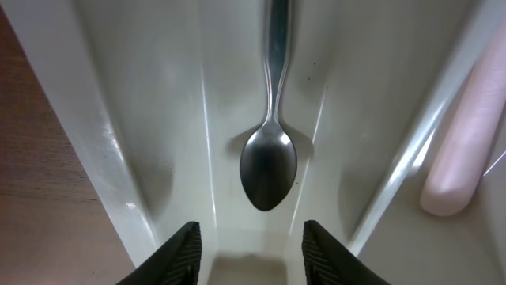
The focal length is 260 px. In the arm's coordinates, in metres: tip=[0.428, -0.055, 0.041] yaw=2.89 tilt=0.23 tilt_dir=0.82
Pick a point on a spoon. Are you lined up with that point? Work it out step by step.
Spoon: at (267, 165)
Going straight down, the gripper lands at: (259, 172)
Gap right in the image ≈ 0.004 m
Gap up in the image ≈ 0.003 m
Image right, in the arm's axes = (cos(yaw), sin(yaw)) = (cos(2.89), sin(2.89)) = (-0.969, 0.249)
Image up, in the arm's axes = (-sin(yaw), cos(yaw)) = (-0.249, -0.969)
Move = gap right × image right + gap up × image up = 0.004 × (-0.969, 0.249) + 0.003 × (-0.249, -0.969) = (-0.005, -0.002) m
Goal = tip + move = (0.428, -0.055) + (-0.005, -0.002) = (0.423, -0.057) m
Distance to move = √((-0.005)² + (-0.002)²) = 0.005 m
Lined up (within 0.02 m)? 0.005 < 0.02, so yes
